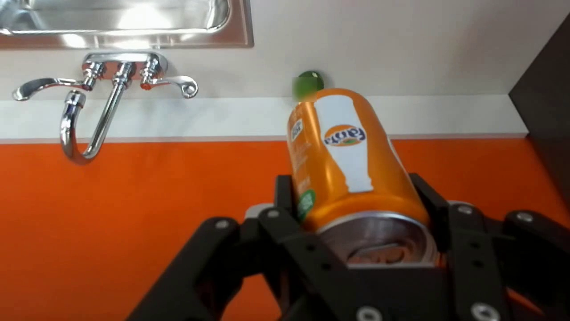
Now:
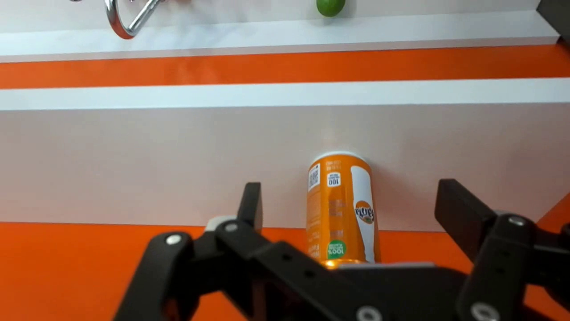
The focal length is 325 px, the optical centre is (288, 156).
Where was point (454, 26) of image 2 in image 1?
[430, 114]
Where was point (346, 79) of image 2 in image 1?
hidden
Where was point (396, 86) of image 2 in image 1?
out of view
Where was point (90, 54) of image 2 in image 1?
[44, 139]
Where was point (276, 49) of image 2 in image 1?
[252, 137]
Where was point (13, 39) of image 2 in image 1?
out of view
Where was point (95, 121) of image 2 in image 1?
out of view
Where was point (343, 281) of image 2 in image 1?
on the gripper
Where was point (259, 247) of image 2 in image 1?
on the gripper
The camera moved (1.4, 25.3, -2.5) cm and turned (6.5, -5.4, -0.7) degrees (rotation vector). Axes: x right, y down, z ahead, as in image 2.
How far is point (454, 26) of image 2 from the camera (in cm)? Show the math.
Match in image 1: (430, 114)
Lens distortion: small
Corrected for the turn = (430, 114) rotated by (-6.5, 5.4, 0.7) degrees = (467, 152)
Disparity in y = 152 - 26 = 126 px
Pixels from centre = 152 - 156 = -4 px
Depth = (focal length * move down - pixels from centre * move ahead) / disparity = (325 * 25.3 - (-4) * (-2.5)) / 126 = (8222.5 - 10) / 126 = 8212.5 / 126 = 65.2 cm
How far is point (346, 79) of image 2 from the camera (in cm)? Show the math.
Match in image 1: hidden, so can't triangulate
Depth ≈ 60.0 cm
